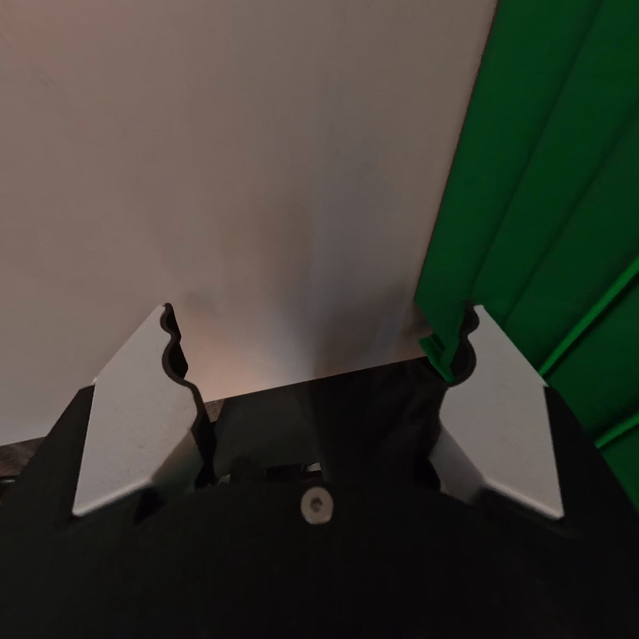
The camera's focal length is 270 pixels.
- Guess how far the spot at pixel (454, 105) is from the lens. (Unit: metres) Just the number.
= 0.118
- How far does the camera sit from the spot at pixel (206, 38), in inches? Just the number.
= 3.4
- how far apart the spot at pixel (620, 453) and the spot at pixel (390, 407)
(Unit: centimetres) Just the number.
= 17.2
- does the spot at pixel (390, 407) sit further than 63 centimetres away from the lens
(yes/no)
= No.
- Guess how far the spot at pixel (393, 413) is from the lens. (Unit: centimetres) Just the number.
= 25.4
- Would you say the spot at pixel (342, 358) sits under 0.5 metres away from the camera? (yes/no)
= Yes.
